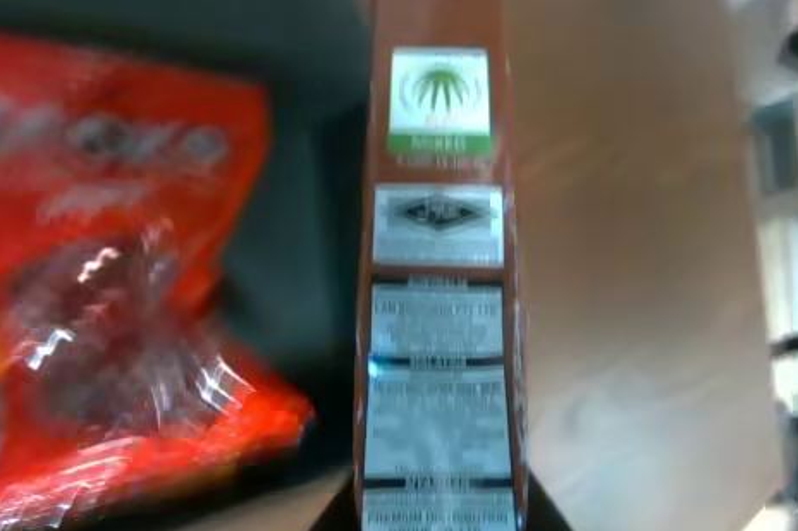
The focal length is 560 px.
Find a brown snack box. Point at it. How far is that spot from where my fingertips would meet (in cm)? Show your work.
Where the fingertips would meet: pixel (434, 478), depth ~ 9.5 cm
Brown snack box: pixel (441, 428), depth ~ 6.9 cm
Forward = object depth - fingertip depth = 6.9 - 9.5 = -2.6 cm
Right of the fingertips ~ 0.1 cm
Down from the fingertips ~ -1.5 cm
Distance = sqrt(forward**2 + right**2 + down**2) = sqrt((-2.6)**2 + 0.1**2 + (-1.5)**2) = 3.0 cm
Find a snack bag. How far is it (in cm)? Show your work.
Position in the image: (74, 153)
Edge pixels: (53, 43), (118, 502)
Size in pixels = sqrt((118 - 53)**2 + (502 - 43)**2) = 464 px
Physical size ~ 15.9 cm
Depth = focal length * physical size / size in pixels = 560 * 15.9 / 464 = 19.2 cm
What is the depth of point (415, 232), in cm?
7.7
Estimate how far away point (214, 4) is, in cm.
22.0
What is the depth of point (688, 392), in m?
0.630
